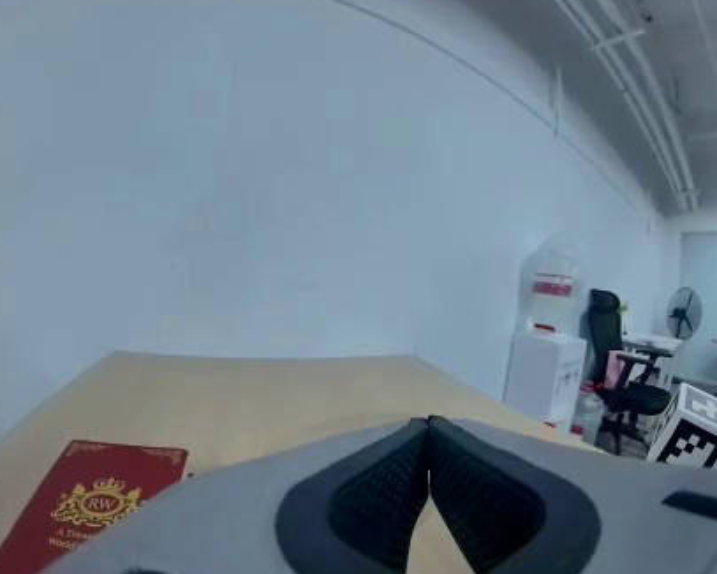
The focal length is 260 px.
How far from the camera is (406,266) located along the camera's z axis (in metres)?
0.964

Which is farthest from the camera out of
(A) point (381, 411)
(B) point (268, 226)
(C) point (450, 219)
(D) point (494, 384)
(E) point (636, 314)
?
(E) point (636, 314)

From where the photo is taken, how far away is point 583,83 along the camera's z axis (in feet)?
4.448

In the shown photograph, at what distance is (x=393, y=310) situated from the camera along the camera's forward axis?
0.961m

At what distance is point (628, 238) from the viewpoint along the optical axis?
168.5 cm

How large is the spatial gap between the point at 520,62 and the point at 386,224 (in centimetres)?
141.5

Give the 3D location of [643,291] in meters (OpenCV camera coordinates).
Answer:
(3.179, 0.052, 1.944)

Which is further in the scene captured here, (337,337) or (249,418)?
(337,337)

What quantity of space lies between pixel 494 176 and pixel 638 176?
258.1 cm

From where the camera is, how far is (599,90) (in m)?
1.392

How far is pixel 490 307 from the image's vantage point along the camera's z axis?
1127mm

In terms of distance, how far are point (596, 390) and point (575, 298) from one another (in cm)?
86.5

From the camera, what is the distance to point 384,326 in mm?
954

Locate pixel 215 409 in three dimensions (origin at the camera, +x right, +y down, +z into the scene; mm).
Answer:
(-288, 236, 487)

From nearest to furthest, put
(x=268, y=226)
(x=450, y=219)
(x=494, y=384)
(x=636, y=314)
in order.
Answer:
1. (x=268, y=226)
2. (x=450, y=219)
3. (x=494, y=384)
4. (x=636, y=314)

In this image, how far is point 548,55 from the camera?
1.202 meters

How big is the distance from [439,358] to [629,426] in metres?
1.597

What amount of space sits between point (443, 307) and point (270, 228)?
2.301 feet

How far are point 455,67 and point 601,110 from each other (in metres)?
1.849

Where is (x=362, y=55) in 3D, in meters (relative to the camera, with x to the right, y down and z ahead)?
(-0.027, -0.878, 0.832)

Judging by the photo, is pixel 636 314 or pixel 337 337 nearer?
pixel 337 337

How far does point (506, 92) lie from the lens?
1.078 meters

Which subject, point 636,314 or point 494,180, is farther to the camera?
point 636,314
